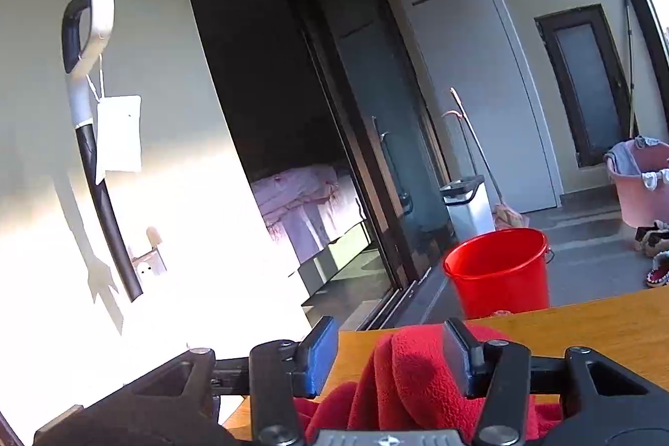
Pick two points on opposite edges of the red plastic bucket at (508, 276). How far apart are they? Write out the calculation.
Physical size: about 29.0 cm
Edges: (450, 278), (546, 266)
Size in the image = sqrt((546 - 450)^2 + (278 - 266)^2) = 97 px
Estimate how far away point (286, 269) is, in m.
1.90
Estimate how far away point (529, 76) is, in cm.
202.0
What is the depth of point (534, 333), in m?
0.40
